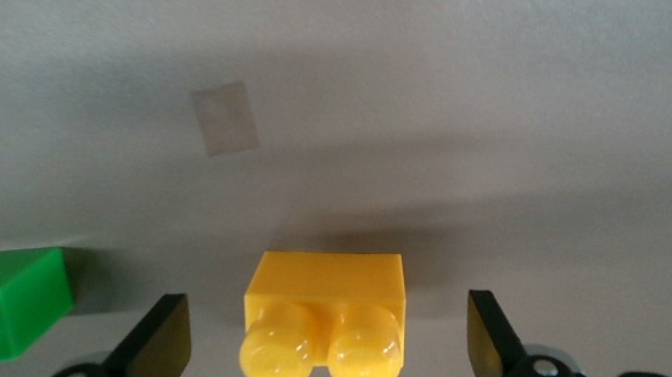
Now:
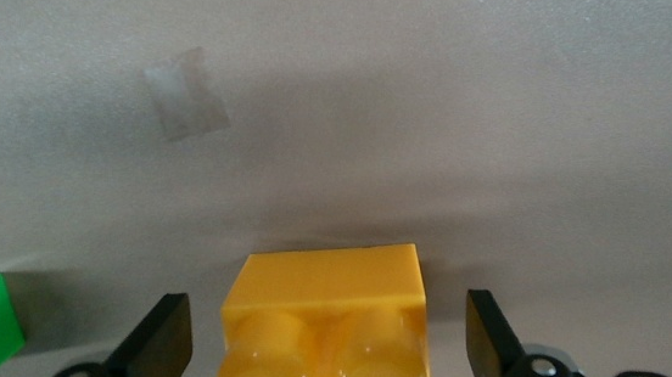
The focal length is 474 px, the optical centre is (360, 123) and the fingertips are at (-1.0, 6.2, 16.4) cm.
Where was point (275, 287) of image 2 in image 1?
[287, 281]
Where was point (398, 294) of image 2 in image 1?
[385, 296]
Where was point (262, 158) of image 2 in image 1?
[283, 175]
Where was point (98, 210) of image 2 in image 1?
[143, 204]
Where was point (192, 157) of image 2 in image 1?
[227, 169]
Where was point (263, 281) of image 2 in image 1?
[277, 275]
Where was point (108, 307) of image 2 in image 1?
[145, 283]
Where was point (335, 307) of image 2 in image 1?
[334, 302]
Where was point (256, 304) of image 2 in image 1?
[271, 294]
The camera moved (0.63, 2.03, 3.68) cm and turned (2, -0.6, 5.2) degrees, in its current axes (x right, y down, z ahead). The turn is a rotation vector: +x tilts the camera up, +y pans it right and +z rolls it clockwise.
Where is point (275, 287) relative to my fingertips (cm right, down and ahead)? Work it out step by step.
Same point in image 1: (287, 281)
Lens distortion: small
Without the rotation = (287, 281) rotated by (-2, 0.6, -5.2) degrees = (307, 305)
Disparity in x = 307 − 275 = 32 px
Pixels from centre = 307 − 360 = -53 px
Depth = (focal length × move right − pixels from centre × move ahead) / disparity = (474 × 0.63 − (-53) × 3.68) / 32 = (298.62 − (-195.04)) / 32 = 493.66 / 32 = 15.4 cm
Right of the camera = (x − centre x) × depth / focal length = (275 − 360) × 15.4 / 474 = -2.8 cm
Down from the camera = (y − centre y) × depth / focal length = (287 − 123) × 15.4 / 474 = 5.3 cm
From the fingertips = (right, down, depth) − fingertips = (-2.8, 5.3, 15.4) − (-1.0, 6.2, 16.4) = (-1.8, -0.9, -1.0) cm
Between the fingers? yes
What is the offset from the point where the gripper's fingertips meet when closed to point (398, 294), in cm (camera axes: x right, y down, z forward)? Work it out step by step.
Same point in image 1: (385, 296)
Lens distortion: small
Without the rotation = (385, 296) rotated by (-2, 0.6, -5.2) degrees = (407, 312)
Disparity in y = 312 − 294 = 18 px
Pixels from centre = 312 − 123 = 189 px
Depth = (focal length × move down − pixels from centre × move ahead) / disparity = (474 × 2.03 − 189 × 3.68) / 18 = (962.22 − 695.52) / 18 = 266.7 / 18 = 14.8 cm
Right of the camera = (x − centre x) × depth / focal length = (398 − 360) × 14.8 / 474 = 1.2 cm
Down from the camera = (y − centre y) × depth / focal length = (294 − 123) × 14.8 / 474 = 5.3 cm
From the fingertips = (right, down, depth) − fingertips = (1.2, 5.3, 14.8) − (-1.0, 6.2, 16.4) = (2.2, -0.9, -1.6) cm
Between the fingers? maybe
